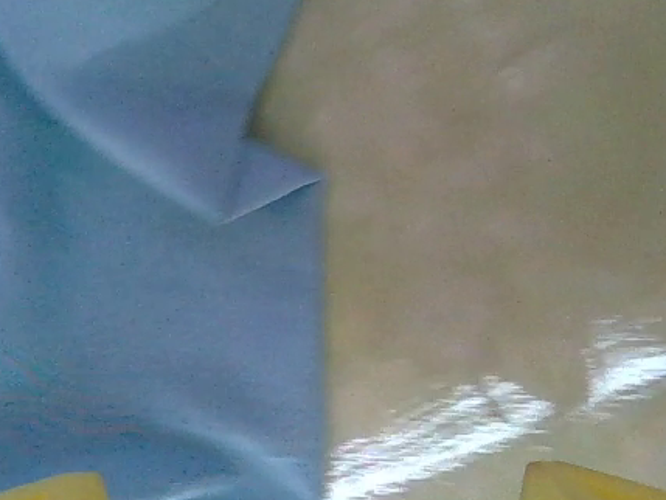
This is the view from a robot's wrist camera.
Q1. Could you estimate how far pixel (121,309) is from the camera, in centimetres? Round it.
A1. 16 cm

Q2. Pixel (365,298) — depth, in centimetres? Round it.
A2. 15 cm

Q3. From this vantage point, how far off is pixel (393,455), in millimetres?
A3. 156 mm

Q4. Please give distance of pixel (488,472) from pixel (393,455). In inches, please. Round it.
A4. 1 in

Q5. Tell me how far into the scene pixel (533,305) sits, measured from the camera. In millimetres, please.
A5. 143 mm

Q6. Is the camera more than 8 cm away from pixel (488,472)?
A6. Yep

